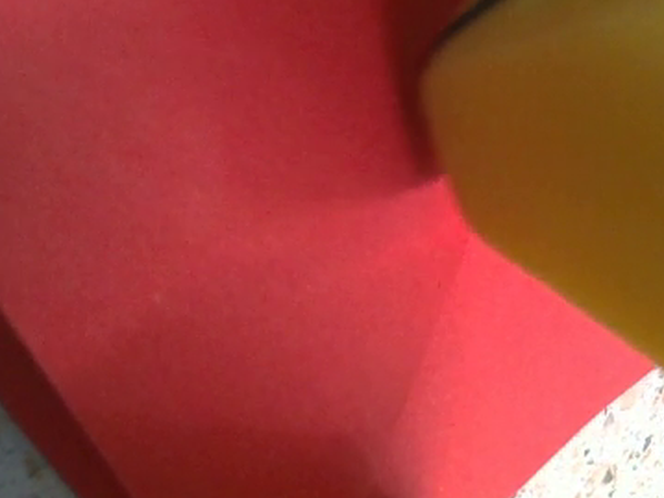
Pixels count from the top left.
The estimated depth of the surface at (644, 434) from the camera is 12 centimetres.
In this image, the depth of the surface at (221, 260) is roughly 7 centimetres.
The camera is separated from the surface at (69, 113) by 6 centimetres.
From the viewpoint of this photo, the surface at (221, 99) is 6 centimetres away.
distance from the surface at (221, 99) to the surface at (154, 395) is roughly 3 centimetres
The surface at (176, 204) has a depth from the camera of 6 centimetres.
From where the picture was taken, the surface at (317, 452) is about 8 centimetres away.
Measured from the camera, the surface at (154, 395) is 7 centimetres away.
